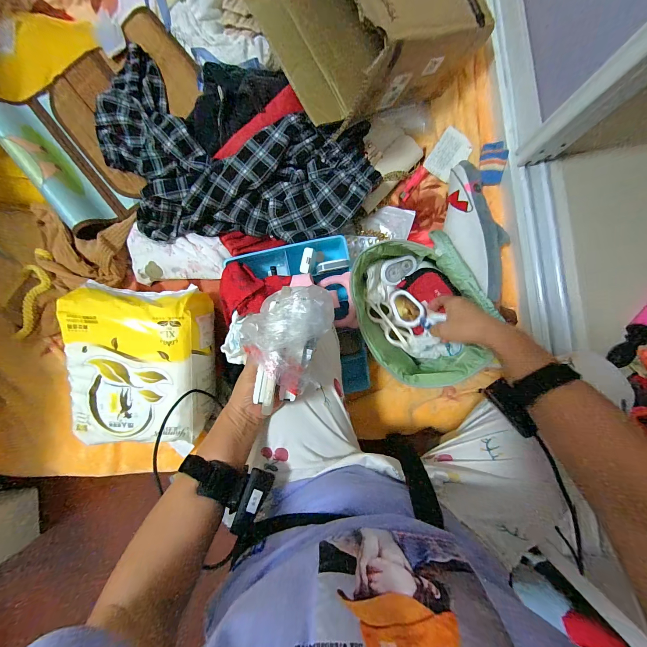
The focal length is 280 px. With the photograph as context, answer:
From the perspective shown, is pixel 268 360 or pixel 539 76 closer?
pixel 268 360

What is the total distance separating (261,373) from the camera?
0.322m

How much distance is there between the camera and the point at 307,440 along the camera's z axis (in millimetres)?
402

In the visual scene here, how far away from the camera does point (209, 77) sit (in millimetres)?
516

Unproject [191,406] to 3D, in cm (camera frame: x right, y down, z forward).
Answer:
(-23.7, 14.9, 50.9)

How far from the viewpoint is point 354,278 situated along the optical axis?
484mm

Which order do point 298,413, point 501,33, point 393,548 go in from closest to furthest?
1. point 393,548
2. point 298,413
3. point 501,33

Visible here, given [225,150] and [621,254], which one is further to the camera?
[621,254]

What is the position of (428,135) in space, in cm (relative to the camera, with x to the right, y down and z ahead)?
(23.2, -41.8, 62.8)

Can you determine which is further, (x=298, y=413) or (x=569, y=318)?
(x=569, y=318)

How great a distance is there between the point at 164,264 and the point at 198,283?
0.078 metres

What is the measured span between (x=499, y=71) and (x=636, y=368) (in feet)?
2.219

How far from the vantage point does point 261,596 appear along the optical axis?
0.685ft

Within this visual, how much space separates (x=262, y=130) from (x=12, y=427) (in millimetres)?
864

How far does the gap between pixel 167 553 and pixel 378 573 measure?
20.7cm

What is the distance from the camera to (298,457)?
0.396 m

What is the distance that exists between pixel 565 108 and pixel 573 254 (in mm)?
272

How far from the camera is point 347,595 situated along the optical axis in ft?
0.655

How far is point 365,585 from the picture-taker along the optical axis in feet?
0.678

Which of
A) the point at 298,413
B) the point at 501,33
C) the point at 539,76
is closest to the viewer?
the point at 298,413

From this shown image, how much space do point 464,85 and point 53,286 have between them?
3.268ft

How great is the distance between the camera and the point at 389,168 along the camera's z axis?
0.610 metres

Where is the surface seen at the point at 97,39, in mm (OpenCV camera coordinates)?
(-474, -598, 594)
